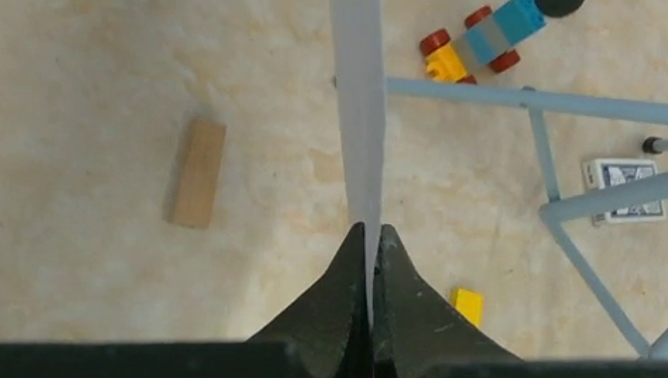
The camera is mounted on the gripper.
**how far away is the surface at <141, 333> from the camera in this shot
In centimetres, please.**
about 40.4 centimetres

**In this picture, how far from the camera is the surface at <335, 145>, in centimetres?**
about 48.7 centimetres

**Looking at this photo, is the surface at <353, 351> farther from the camera than the surface at <444, 150>? Answer yes or no.**
no

